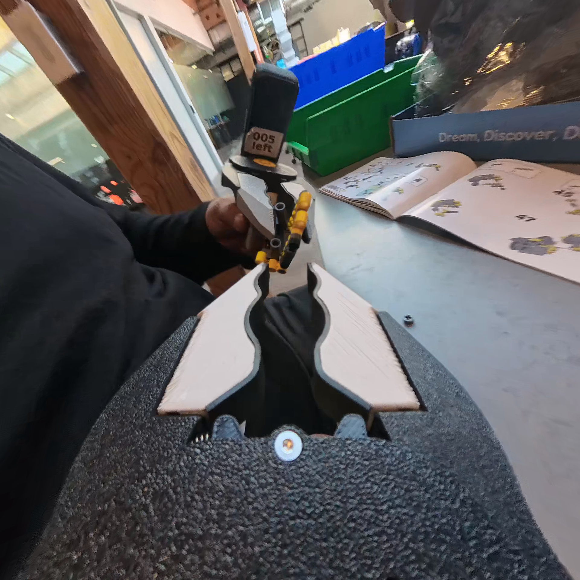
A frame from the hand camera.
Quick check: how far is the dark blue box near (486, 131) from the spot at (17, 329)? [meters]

Approx. 0.463m.

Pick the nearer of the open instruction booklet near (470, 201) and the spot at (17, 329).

The spot at (17, 329).

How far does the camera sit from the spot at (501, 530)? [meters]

Approx. 0.041m.

